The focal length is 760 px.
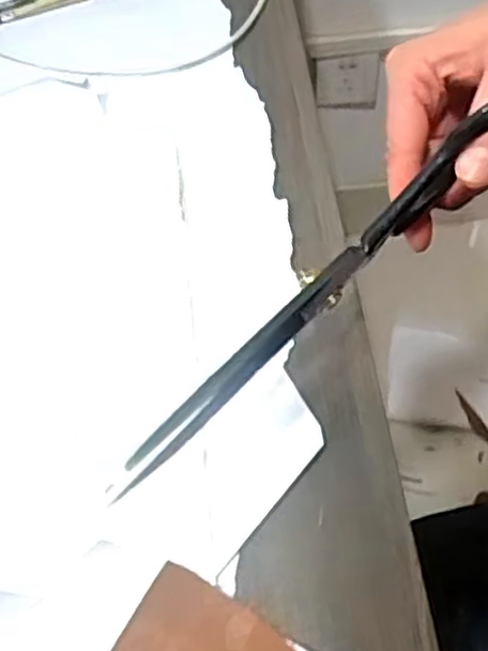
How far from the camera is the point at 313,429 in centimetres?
34.6

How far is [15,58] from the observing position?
506 mm

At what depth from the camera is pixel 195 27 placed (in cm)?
51.5

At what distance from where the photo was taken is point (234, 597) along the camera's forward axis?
30.9cm

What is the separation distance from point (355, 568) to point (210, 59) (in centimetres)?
33.1

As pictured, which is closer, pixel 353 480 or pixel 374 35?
pixel 353 480

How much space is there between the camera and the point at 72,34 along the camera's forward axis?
20.43 inches

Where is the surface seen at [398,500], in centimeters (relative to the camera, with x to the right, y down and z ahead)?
(6.7, 7.4, 32.8)

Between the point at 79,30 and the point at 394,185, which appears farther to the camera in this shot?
the point at 79,30

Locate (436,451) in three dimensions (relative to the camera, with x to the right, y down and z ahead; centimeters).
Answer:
(27.8, 17.9, 109.7)

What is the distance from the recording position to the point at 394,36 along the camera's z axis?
3.289 ft

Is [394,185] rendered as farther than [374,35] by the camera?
No

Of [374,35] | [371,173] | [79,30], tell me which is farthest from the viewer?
[371,173]

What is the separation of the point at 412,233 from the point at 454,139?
0.057m

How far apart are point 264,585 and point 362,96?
89.4cm

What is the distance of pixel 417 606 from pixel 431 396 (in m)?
0.850

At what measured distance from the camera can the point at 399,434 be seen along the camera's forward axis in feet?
3.629

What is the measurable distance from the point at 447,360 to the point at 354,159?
34.3 cm

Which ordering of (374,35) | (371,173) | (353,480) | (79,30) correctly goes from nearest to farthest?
(353,480), (79,30), (374,35), (371,173)

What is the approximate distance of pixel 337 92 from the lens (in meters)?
1.066

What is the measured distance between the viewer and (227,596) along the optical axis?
1.008ft

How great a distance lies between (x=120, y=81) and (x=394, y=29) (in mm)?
633

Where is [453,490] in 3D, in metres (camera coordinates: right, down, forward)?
(0.296, 0.230, 1.072)
